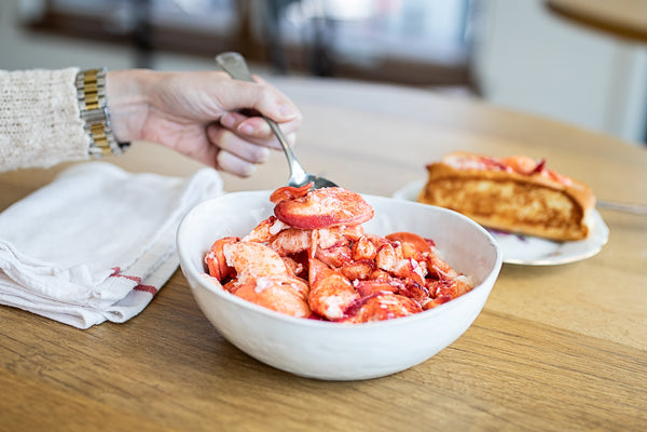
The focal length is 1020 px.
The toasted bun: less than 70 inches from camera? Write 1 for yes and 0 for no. 1
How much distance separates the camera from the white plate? approximately 31.5 inches
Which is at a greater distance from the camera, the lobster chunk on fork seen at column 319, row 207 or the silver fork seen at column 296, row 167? the silver fork
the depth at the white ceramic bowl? approximately 22.3 inches
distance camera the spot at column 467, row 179 approximately 32.4 inches
